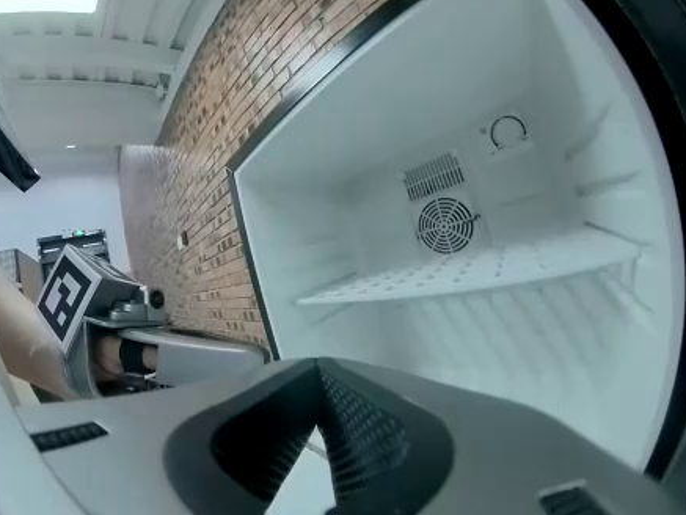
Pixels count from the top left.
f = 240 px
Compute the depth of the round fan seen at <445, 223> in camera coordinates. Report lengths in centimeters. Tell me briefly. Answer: The round fan seen at <445, 223> sits 31.8 cm from the camera.
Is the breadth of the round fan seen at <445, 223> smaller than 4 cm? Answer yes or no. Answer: no
